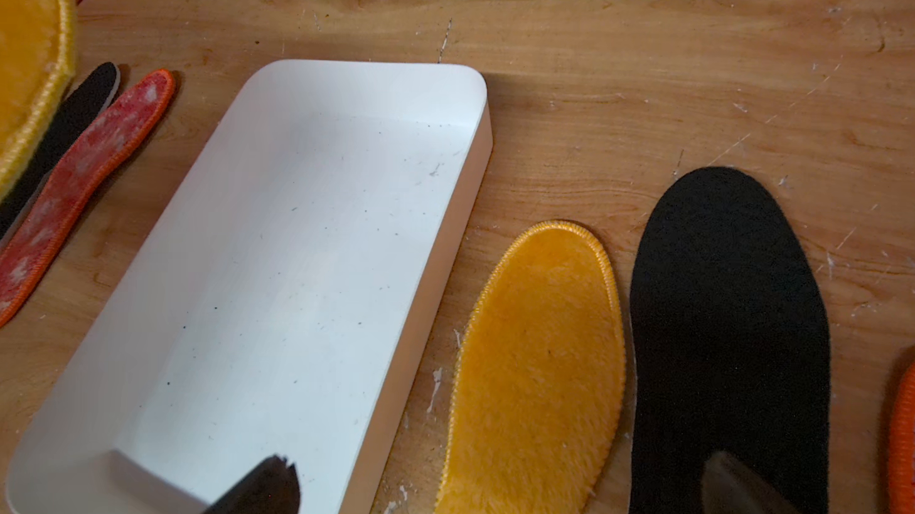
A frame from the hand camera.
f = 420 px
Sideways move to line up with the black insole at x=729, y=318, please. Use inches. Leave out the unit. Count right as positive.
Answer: 4.1
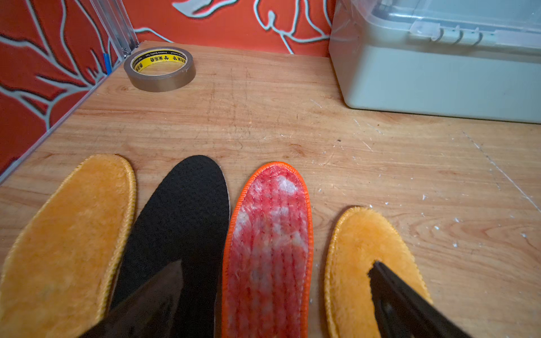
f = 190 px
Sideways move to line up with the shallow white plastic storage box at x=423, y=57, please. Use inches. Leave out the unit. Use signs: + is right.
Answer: 6.5
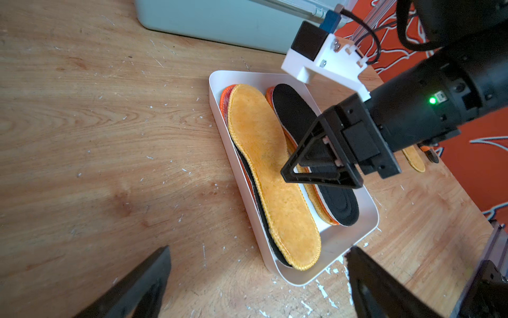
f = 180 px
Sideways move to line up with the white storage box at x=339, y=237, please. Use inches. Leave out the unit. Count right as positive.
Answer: 4.5
